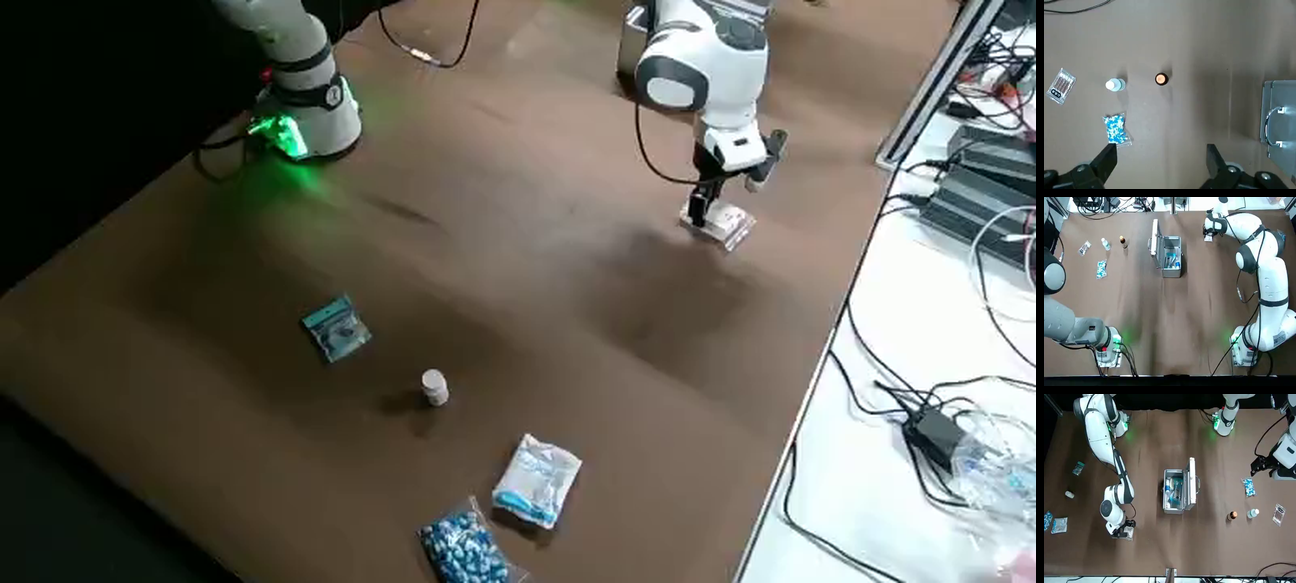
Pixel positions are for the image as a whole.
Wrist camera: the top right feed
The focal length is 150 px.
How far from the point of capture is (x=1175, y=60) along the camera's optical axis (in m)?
0.59

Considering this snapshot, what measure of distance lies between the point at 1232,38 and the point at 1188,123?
37.1 centimetres

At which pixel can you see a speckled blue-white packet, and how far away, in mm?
(1117,129), 616 mm

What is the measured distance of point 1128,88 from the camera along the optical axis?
1.992 ft

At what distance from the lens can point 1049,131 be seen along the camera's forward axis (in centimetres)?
63.2

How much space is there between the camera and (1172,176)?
0.64 m

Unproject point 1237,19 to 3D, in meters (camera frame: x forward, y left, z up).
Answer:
(0.571, -0.252, 0.293)

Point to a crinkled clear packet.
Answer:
[1061, 85]

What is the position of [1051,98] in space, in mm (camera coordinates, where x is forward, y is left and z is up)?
(619, 486, -6)

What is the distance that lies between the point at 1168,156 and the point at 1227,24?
568 millimetres

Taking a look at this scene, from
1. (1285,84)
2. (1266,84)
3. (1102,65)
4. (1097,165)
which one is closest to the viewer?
(1097,165)

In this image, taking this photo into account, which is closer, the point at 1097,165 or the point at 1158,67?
the point at 1097,165

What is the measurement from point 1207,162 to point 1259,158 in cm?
62.3

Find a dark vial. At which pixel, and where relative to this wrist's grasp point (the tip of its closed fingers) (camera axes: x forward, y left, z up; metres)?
(1161, 79), offset (0.354, 0.022, 0.107)

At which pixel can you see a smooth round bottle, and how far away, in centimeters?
(1115, 85), 52.7 centimeters

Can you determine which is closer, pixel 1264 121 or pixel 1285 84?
pixel 1285 84

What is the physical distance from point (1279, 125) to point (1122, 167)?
59.5 cm

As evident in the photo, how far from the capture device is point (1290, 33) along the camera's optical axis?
57.2cm

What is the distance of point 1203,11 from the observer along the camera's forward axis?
1.874ft

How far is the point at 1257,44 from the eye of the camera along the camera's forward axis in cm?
57.8

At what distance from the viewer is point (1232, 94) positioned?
599 mm
